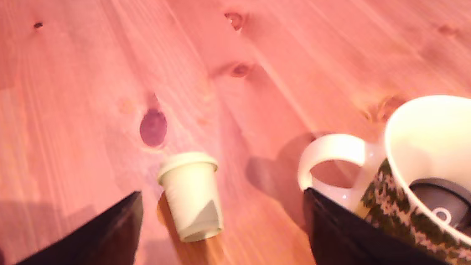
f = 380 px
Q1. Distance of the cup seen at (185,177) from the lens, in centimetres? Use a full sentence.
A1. The camera sees the cup seen at (185,177) at a depth of 20.4 cm.

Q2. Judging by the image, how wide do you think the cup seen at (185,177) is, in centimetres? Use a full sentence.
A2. To grasp the cup seen at (185,177), the gripper must open about 2.8 cm.

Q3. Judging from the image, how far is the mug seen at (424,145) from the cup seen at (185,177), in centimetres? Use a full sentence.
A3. The real-world distance between the mug seen at (424,145) and the cup seen at (185,177) is approximately 12.9 cm.

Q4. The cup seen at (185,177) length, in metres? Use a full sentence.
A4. Tip to tip, the cup seen at (185,177) measures about 0.049 m.

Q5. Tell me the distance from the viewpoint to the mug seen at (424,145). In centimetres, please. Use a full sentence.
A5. Measured from the camera, the mug seen at (424,145) is 20.4 cm away.

